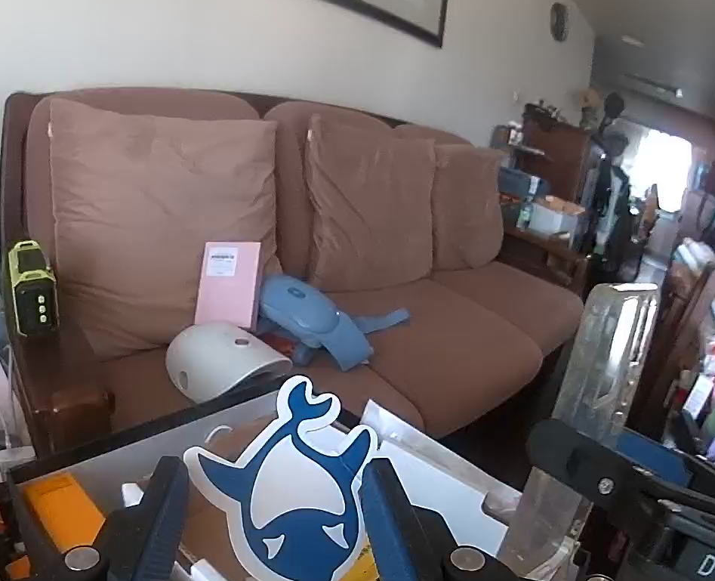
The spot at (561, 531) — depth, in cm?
19.9
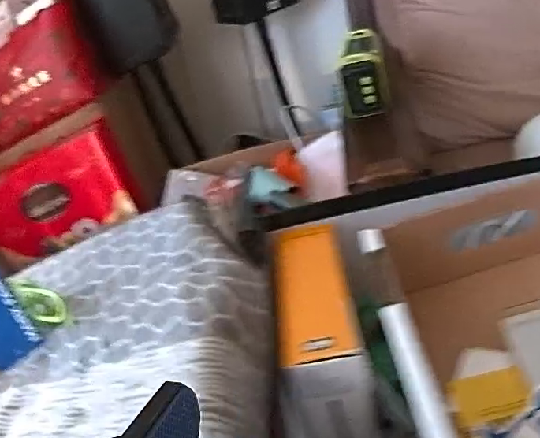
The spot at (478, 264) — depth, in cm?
32.0
